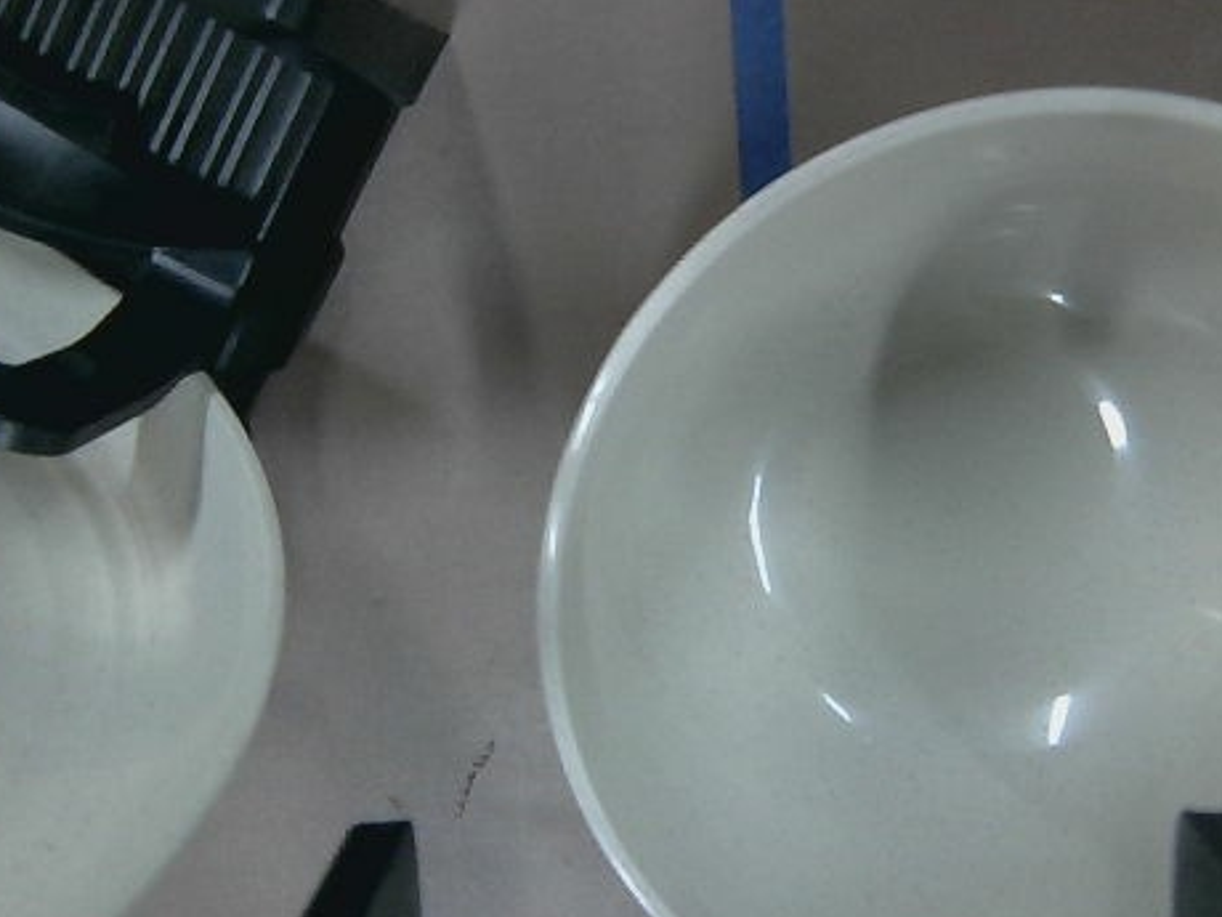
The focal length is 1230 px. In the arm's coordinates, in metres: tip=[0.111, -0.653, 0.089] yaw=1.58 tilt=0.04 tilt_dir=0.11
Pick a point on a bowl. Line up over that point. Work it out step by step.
Bowl: pixel (1047, 487)
Where the gripper would land: (757, 629)
Gap right in the picture ≈ 0.059 m
Gap up in the picture ≈ 0.025 m
Picture right, in the arm's axes = (cos(yaw), sin(yaw)) = (cos(1.58), sin(1.58)) = (-0.009, 1.000)
Picture up, in the arm's axes = (-sin(yaw), cos(yaw)) = (-1.000, -0.009)
Move = gap right × picture right + gap up × picture up = 0.059 × (-0.009, 1.000) + 0.025 × (-1.000, -0.009) = (-0.026, 0.059) m
Goal = tip + move = (0.111, -0.653) + (-0.026, 0.059) = (0.085, -0.594) m
Distance to move = √((-0.026)² + 0.059²) = 0.064 m
Lined up before moving (within 0.02 m)? 0.064 ≥ 0.02, so no
